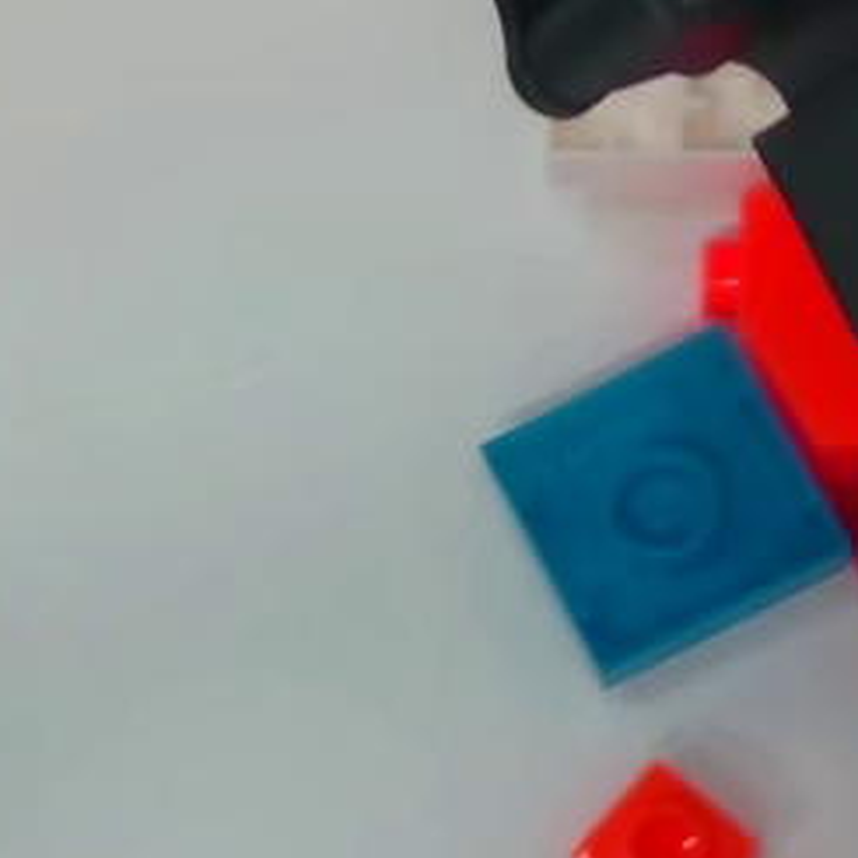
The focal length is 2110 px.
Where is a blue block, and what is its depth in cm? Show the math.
Pixel: (667, 499)
Edge pixels: (543, 569), (788, 440)
Apparent span = sqrt((788 - 543)**2 + (569 - 440)**2) = 277 px
Real span ~ 3.2 cm
Distance from the camera = focal length * real span / apparent span = 2110 * 3.2 / 277 = 24.4 cm
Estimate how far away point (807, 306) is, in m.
0.25
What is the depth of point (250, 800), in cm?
25.5
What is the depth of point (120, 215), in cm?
27.3
